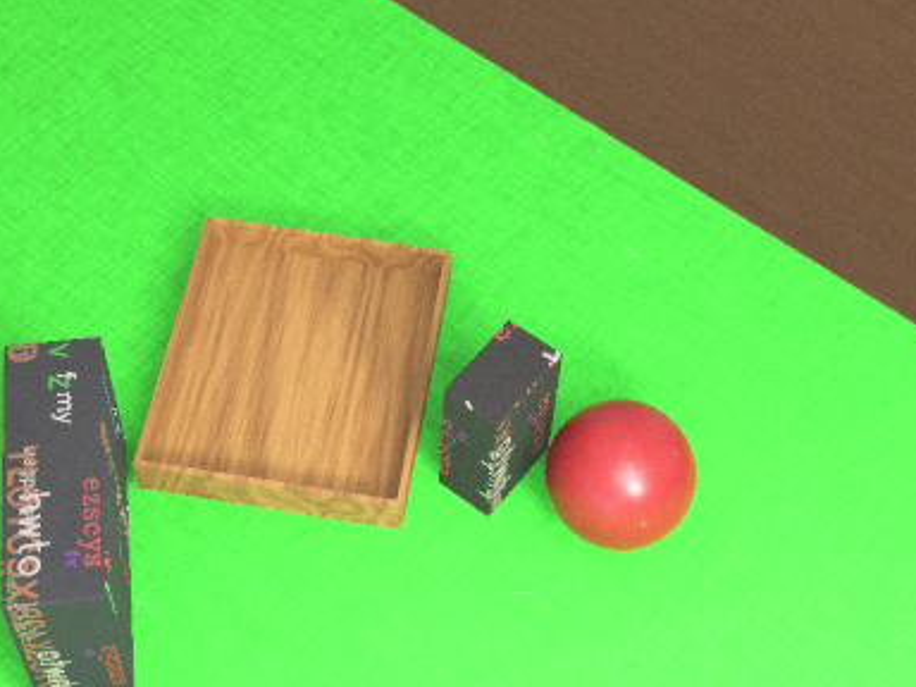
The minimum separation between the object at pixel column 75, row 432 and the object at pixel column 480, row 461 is 0.149 m.
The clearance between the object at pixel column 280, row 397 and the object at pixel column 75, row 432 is 0.005 m.
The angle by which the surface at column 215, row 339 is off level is 0°.
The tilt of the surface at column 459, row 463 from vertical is 0°.
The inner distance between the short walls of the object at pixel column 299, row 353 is 0.143 m.
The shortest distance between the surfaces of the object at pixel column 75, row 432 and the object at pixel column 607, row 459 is 0.194 m.
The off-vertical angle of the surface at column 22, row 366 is 90°.
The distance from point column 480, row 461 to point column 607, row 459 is 0.059 m.
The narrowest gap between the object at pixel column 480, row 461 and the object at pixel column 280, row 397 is 0.013 m.
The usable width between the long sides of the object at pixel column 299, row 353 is 0.122 m.
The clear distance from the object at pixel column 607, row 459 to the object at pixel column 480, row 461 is 0.009 m.
